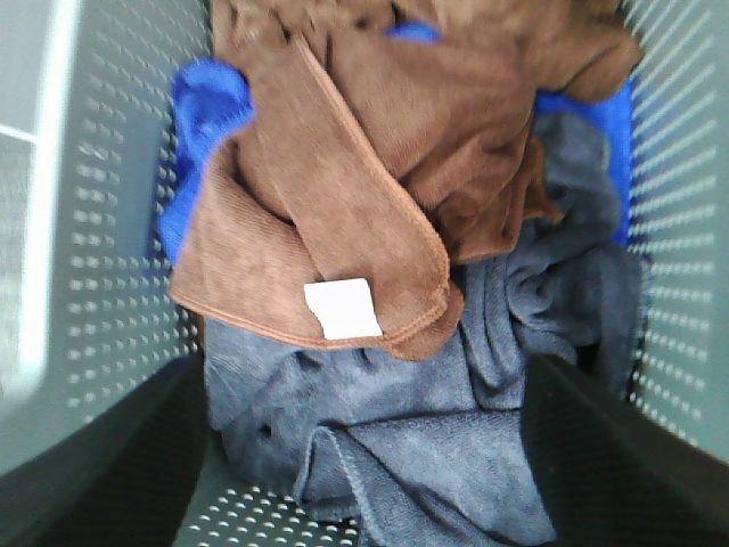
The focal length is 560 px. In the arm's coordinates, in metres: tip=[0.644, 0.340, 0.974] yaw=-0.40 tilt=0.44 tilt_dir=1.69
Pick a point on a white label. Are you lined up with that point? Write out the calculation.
White label: at (343, 308)
Going straight down, the gripper lands at: (422, 326)
Error right in the picture ≈ -0.034 m
Error up in the picture ≈ 0.008 m
Picture right, in the arm's axes = (cos(yaw), sin(yaw)) = (cos(-0.40), sin(-0.40)) = (0.921, -0.389)
Picture up, in the arm's axes = (-sin(yaw), cos(yaw)) = (0.389, 0.921)
Move = error right × picture right + error up × picture up = -0.034 × (0.921, -0.389) + 0.008 × (0.389, 0.921) = (-0.028, 0.021) m
Goal = tip + move = (0.644, 0.340) + (-0.028, 0.021) = (0.616, 0.361) m
Distance to move = √((-0.028)² + 0.021²) = 0.035 m
Lined up (within 0.02 m)? 0.035 ≥ 0.02, so no
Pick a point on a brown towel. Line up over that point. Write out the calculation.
Brown towel: at (376, 149)
Going straight down, the gripper lands at: (422, 326)
Error right in the picture ≈ -0.020 m
Error up in the picture ≈ 0.075 m
Picture right, in the arm's axes = (cos(yaw), sin(yaw)) = (cos(-0.40), sin(-0.40)) = (0.921, -0.389)
Picture up, in the arm's axes = (-sin(yaw), cos(yaw)) = (0.389, 0.921)
Move = error right × picture right + error up × picture up = -0.020 × (0.921, -0.389) + 0.075 × (0.389, 0.921) = (0.011, 0.077) m
Goal = tip + move = (0.644, 0.340) + (0.011, 0.077) = (0.655, 0.417) m
Distance to move = √(0.011² + 0.077²) = 0.078 m
Lined up before moving (within 0.02 m)? 0.078 ≥ 0.02, so no
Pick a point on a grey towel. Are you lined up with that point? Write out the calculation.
Grey towel: at (457, 456)
Going straight down, the gripper lands at: (422, 326)
Error right in the picture ≈ 0.015 m
Error up in the picture ≈ -0.060 m
Picture right, in the arm's axes = (cos(yaw), sin(yaw)) = (cos(-0.40), sin(-0.40)) = (0.921, -0.389)
Picture up, in the arm's axes = (-sin(yaw), cos(yaw)) = (0.389, 0.921)
Move = error right × picture right + error up × picture up = 0.015 × (0.921, -0.389) + (-0.060) × (0.389, 0.921) = (-0.010, -0.061) m
Goal = tip + move = (0.644, 0.340) + (-0.010, -0.061) = (0.634, 0.279) m
Distance to move = √((-0.010)² + (-0.061)²) = 0.062 m
Lined up (within 0.02 m)? 0.062 ≥ 0.02, so no
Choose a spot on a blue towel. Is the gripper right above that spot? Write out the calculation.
Blue towel: at (204, 103)
Going straight down, the gripper lands at: (422, 326)
Error right in the picture ≈ -0.129 m
Error up in the picture ≈ 0.115 m
Picture right, in the arm's axes = (cos(yaw), sin(yaw)) = (cos(-0.40), sin(-0.40)) = (0.921, -0.389)
Picture up, in the arm's axes = (-sin(yaw), cos(yaw)) = (0.389, 0.921)
Move = error right × picture right + error up × picture up = -0.129 × (0.921, -0.389) + 0.115 × (0.389, 0.921) = (-0.074, 0.156) m
Goal = tip + move = (0.644, 0.340) + (-0.074, 0.156) = (0.570, 0.496) m
Distance to move = √((-0.074)² + 0.156²) = 0.173 m
Lined up (within 0.02 m)? 0.173 ≥ 0.02, so no
